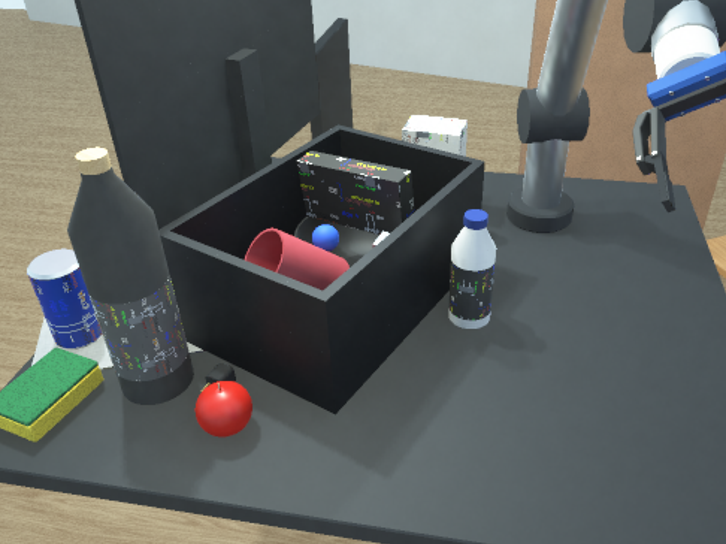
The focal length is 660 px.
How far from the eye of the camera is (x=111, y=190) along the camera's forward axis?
681mm

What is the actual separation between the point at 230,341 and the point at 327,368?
6.20 inches

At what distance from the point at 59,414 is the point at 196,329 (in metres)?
0.185

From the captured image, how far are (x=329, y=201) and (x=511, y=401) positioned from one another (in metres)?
0.391

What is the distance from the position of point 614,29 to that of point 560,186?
33.36 inches

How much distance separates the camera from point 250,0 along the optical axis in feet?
3.427

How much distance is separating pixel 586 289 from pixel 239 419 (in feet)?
1.760

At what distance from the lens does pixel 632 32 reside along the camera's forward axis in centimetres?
74.7

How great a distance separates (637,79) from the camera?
1754mm

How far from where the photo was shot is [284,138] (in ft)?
4.057

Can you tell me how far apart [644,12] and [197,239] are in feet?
1.950

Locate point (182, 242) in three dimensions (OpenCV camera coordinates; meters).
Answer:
(-0.213, -0.035, 0.796)

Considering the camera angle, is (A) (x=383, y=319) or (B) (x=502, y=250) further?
(B) (x=502, y=250)

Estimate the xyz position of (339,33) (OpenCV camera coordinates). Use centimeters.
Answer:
(-9.0, -92.5, 257.6)

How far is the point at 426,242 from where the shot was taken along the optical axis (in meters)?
0.860

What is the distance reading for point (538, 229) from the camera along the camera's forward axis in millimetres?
1095

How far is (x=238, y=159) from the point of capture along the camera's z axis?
1100 mm

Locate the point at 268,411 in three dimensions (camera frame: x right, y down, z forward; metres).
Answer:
(-0.113, 0.167, 0.803)

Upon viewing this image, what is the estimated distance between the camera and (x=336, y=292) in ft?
2.318
